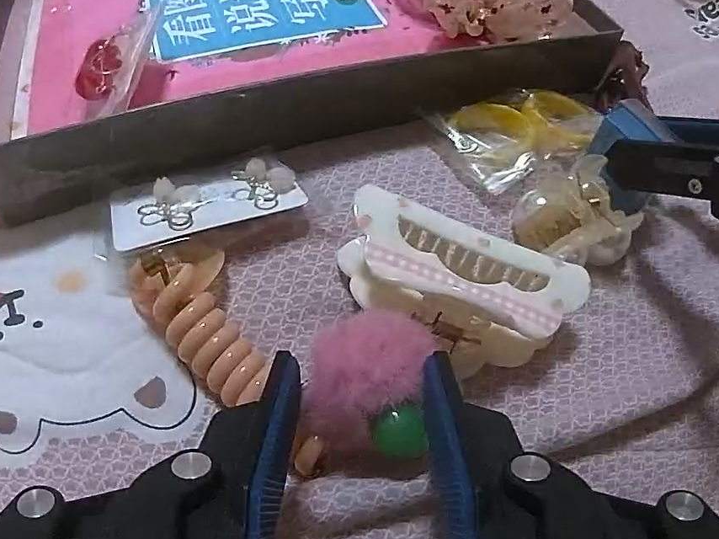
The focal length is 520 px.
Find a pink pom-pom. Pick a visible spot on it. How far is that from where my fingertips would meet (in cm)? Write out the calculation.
Where the fingertips would meet: at (357, 381), depth ≈ 13.1 cm
Pink pom-pom: at (370, 356), depth ≈ 11.7 cm
Ahead = object depth - fingertip depth = 11.7 - 13.1 = -1.4 cm
Right of the fingertips ≈ 0.3 cm
Down from the fingertips ≈ -0.9 cm
Distance = sqrt(ahead^2 + right^2 + down^2) = sqrt((-1.4)^2 + 0.3^2 + (-0.9)^2) = 1.7 cm
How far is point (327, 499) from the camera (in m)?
0.122
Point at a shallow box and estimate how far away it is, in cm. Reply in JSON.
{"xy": [33, 158], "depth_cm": 14.9}
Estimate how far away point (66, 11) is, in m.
0.255
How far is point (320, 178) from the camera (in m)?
0.187
